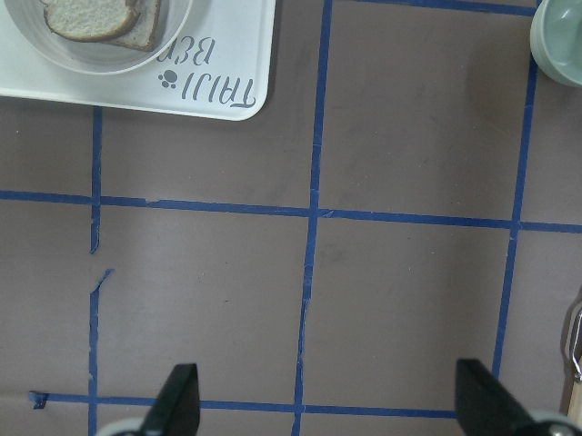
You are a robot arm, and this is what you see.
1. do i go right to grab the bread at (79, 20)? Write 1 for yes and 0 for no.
0
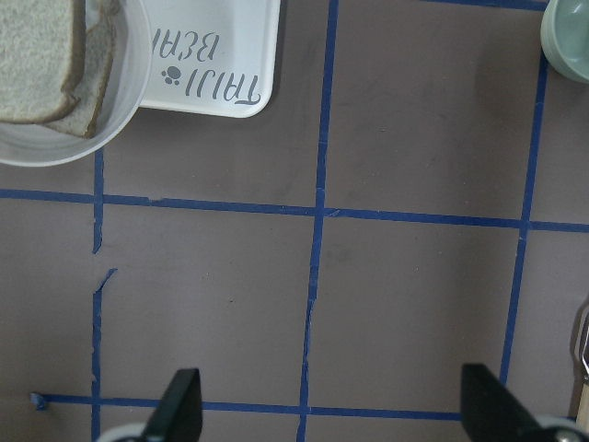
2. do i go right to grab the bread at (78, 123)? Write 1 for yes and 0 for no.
0
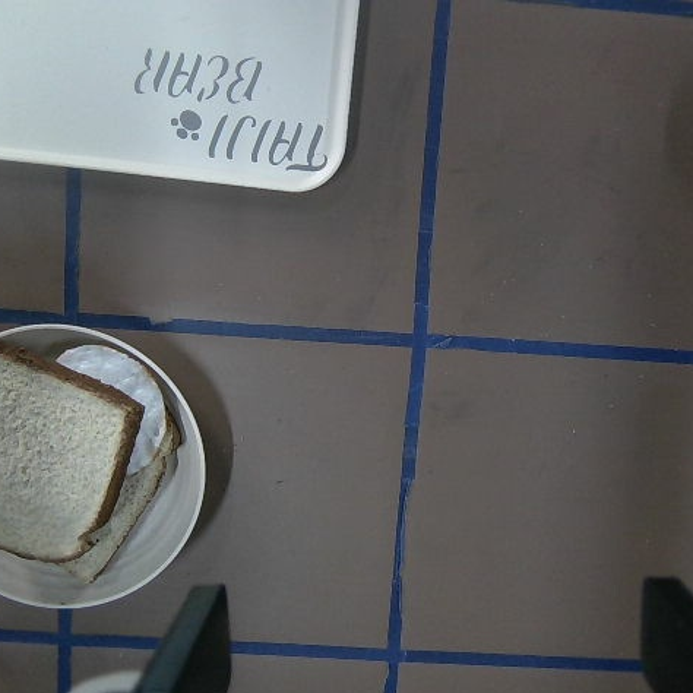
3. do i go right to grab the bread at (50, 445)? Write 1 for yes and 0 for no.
0
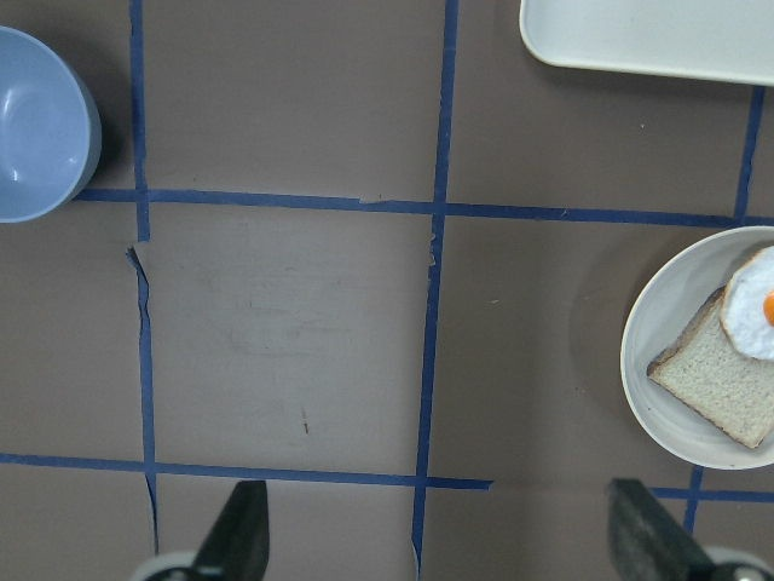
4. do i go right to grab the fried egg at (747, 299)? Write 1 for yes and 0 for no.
1
